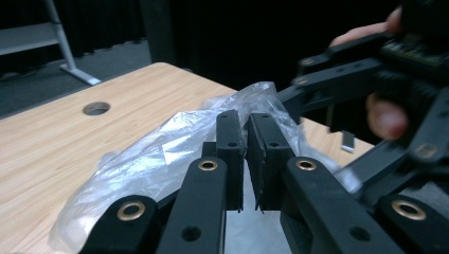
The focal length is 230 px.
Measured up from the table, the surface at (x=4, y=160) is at 0.0 inches.
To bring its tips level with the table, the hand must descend 7.7 inches.
